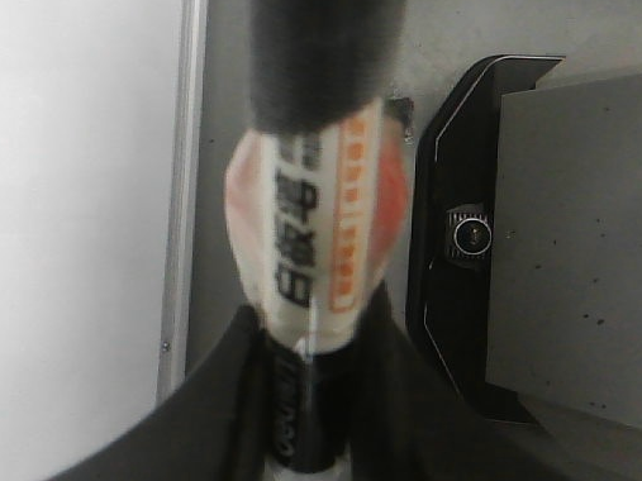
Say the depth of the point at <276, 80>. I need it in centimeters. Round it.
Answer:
The depth is 8 cm.
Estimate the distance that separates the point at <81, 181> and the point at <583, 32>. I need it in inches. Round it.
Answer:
About 37 in, straight-line.
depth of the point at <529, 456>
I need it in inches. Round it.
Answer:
Estimated at 3 in.
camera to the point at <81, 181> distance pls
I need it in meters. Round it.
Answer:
It's 0.30 m away.
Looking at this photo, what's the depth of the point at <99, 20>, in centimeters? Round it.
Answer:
Somewhere near 30 cm.
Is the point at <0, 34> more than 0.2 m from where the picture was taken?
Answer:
Yes.
